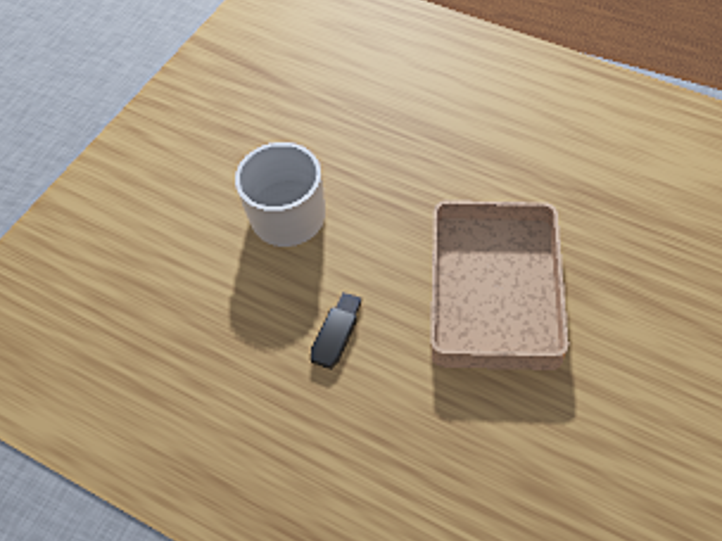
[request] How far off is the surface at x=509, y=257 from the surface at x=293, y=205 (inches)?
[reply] 5.2 inches
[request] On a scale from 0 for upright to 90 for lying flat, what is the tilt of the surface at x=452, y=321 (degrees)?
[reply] 90°
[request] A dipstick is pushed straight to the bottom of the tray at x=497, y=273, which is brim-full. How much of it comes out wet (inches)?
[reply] 0.6 inches
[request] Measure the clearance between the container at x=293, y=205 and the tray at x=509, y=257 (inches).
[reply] 2.6 inches
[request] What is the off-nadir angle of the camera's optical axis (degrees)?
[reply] 31°
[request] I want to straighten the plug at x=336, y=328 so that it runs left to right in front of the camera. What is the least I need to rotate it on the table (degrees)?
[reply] 67°
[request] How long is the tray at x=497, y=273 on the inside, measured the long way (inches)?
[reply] 3.8 inches
